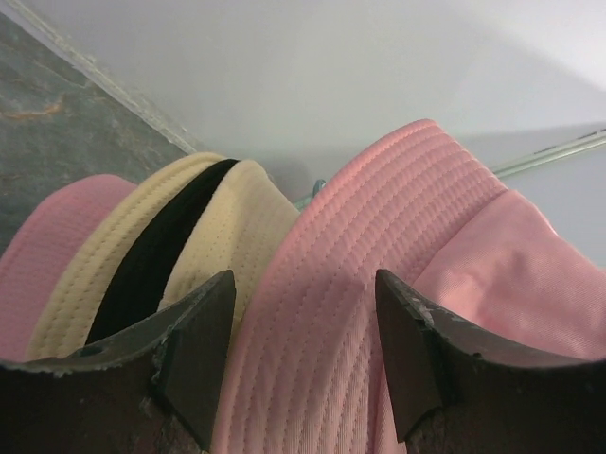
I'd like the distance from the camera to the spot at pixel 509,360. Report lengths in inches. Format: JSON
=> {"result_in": 2.3}
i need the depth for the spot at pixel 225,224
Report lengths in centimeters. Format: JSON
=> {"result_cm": 17.4}
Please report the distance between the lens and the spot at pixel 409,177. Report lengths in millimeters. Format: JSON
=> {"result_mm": 180}
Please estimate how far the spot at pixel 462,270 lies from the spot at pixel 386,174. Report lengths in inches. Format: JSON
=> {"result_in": 2.2}
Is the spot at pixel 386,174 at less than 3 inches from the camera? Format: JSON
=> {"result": false}
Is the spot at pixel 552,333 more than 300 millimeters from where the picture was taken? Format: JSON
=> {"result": false}
